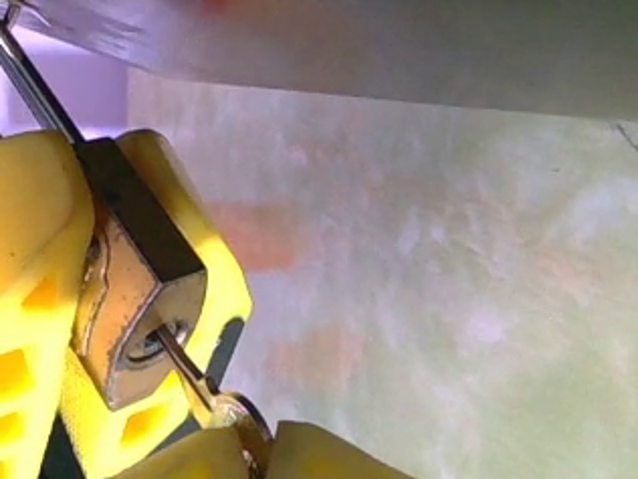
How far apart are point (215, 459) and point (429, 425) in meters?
0.137

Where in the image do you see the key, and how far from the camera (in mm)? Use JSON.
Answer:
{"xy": [186, 370], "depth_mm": 107}

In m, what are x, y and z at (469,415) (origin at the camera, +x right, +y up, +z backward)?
(0.035, -0.041, -0.196)

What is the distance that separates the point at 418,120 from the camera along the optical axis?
20.9cm

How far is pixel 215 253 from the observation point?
0.372 feet

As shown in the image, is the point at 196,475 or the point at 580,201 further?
the point at 580,201

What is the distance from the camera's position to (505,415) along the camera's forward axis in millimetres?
182

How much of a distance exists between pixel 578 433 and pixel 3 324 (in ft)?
0.373

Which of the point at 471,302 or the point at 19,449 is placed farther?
the point at 471,302

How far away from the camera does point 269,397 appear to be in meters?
0.329

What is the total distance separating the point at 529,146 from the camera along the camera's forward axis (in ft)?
0.553

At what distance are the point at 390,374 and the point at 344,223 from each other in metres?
0.051

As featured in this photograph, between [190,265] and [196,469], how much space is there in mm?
25

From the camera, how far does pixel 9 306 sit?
0.308ft

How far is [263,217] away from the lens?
329 mm

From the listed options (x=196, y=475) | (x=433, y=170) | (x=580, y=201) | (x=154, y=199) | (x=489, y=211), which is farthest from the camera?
(x=433, y=170)

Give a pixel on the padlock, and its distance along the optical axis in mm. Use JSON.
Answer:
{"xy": [130, 281], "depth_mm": 96}

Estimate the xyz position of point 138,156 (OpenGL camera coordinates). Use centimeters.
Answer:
(-2.5, 1.1, -10.7)

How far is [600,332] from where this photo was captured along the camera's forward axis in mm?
153
